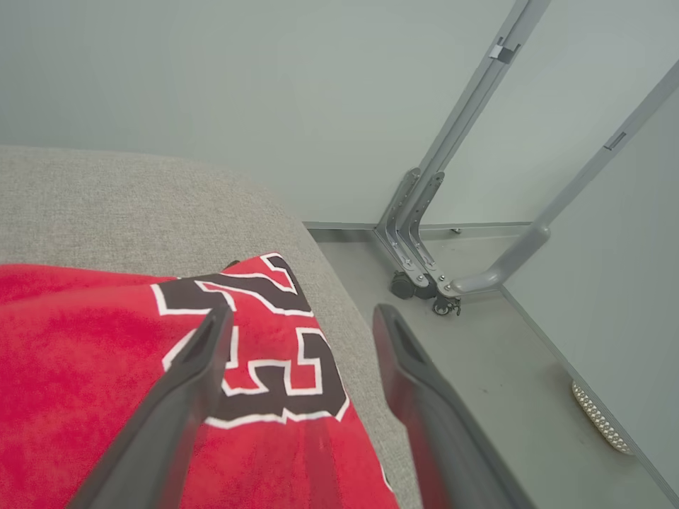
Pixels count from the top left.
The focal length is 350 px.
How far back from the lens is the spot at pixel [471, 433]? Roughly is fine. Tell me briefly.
Depth: 7cm.

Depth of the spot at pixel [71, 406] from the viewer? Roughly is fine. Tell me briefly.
The camera is 11cm from the spot at pixel [71, 406].

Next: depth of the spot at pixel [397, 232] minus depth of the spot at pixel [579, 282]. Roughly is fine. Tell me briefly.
It's 28cm farther away.

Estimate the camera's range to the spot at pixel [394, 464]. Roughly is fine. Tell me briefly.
17cm from the camera.

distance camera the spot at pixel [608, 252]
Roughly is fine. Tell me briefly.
62cm from the camera.

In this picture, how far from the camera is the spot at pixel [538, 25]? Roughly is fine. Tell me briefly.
It's about 68cm away.

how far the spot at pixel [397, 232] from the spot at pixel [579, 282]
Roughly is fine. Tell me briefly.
Approximately 40cm.

